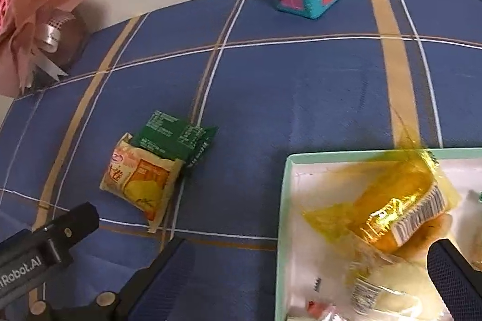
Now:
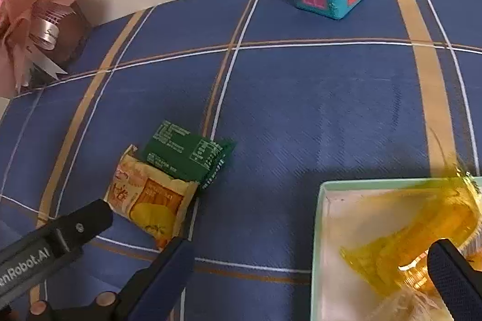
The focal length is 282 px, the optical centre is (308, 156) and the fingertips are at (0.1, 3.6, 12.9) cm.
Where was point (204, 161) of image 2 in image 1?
[189, 143]
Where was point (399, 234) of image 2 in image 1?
[359, 199]
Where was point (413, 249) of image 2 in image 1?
[371, 211]
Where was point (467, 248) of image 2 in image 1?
[421, 210]
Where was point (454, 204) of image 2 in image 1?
[411, 172]
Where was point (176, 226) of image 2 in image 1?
[164, 199]
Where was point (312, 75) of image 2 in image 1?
[288, 68]
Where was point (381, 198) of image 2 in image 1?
[344, 170]
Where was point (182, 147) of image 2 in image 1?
[171, 132]
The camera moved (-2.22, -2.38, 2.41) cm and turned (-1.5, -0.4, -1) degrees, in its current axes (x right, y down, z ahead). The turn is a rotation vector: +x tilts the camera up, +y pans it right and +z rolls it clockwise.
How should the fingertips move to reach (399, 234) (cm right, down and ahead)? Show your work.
Same point in image 1: (359, 199)
Lens distortion: too large to triangulate
Estimated depth ≈ 16.3 cm
Right of the camera ≈ 5.6 cm
Down from the camera ≈ 4.8 cm
From the fingertips = (right, down, depth) - fingertips = (5.6, 4.8, 16.3) - (0.1, 3.6, 12.9) = (5.5, 1.2, 3.4) cm
Between the fingers? no
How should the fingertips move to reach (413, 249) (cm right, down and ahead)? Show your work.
Same point in image 1: (371, 211)
Lens distortion: too large to triangulate
Estimated depth ≈ 14.1 cm
Right of the camera ≈ 5.8 cm
Down from the camera ≈ 5.1 cm
From the fingertips = (right, down, depth) - fingertips = (5.8, 5.1, 14.1) - (0.1, 3.6, 12.9) = (5.7, 1.5, 1.2) cm
Between the fingers? no
